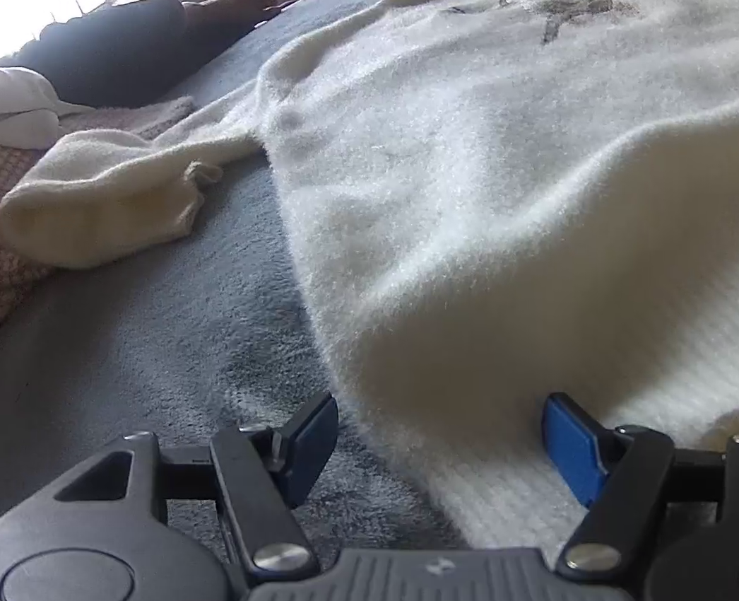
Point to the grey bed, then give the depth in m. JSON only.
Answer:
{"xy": [102, 384], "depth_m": 0.247}

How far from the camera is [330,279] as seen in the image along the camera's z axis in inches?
6.68

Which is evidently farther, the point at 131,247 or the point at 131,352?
the point at 131,247

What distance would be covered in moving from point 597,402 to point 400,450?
53 mm

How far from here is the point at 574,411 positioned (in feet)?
0.345

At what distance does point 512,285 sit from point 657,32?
0.255m

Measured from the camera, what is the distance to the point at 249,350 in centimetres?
22.1

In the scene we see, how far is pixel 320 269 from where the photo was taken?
177 millimetres

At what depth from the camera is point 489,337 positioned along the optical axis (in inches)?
5.25

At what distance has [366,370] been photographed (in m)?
0.140

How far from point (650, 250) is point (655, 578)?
109mm

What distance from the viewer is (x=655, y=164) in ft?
0.457

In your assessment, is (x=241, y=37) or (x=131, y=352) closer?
(x=131, y=352)

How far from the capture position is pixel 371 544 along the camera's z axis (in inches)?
5.70

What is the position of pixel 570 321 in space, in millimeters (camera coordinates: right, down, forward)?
(53, 6, 131)

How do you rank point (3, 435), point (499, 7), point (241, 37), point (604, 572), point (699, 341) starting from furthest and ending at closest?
point (241, 37) → point (499, 7) → point (3, 435) → point (699, 341) → point (604, 572)

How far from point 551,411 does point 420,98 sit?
0.221 meters

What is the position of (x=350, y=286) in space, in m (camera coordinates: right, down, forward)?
(-0.006, -0.004, 0.164)

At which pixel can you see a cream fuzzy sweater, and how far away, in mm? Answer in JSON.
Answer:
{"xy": [576, 137], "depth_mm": 200}
